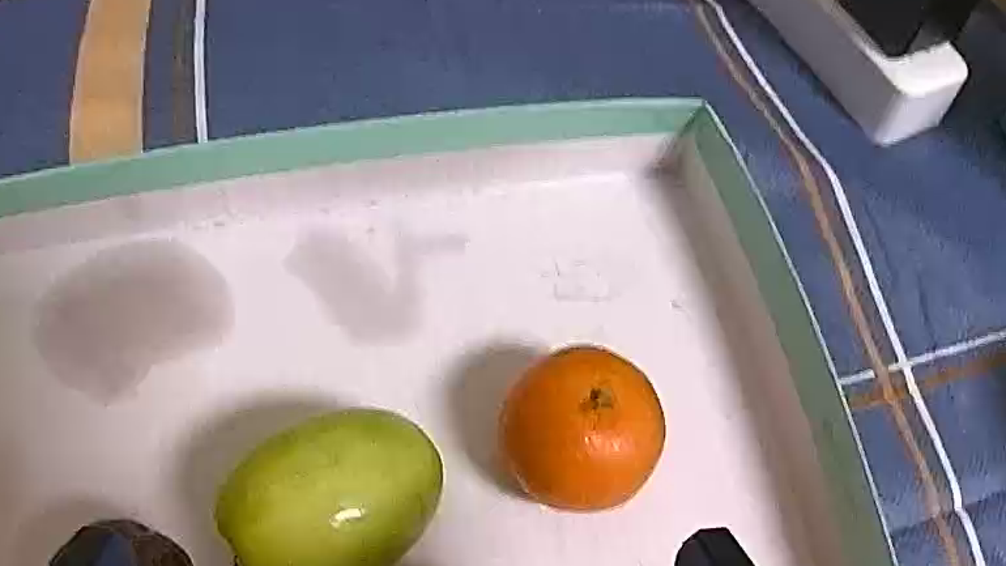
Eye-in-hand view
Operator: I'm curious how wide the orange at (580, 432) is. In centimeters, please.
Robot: 3.7
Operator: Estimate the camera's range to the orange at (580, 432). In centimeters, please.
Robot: 16.9
